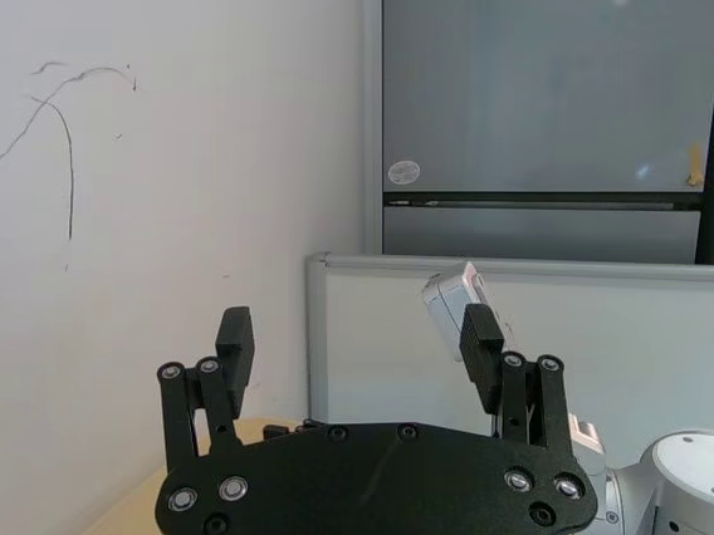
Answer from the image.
Seen from the camera, the point at column 632, row 268 lies at a depth of 69.0 cm.
Seen from the camera, the point at column 267, row 212 lies at a depth of 68.0 cm.
Seen from the camera, the point at column 387, row 109 lies at a depth of 102.9 cm.
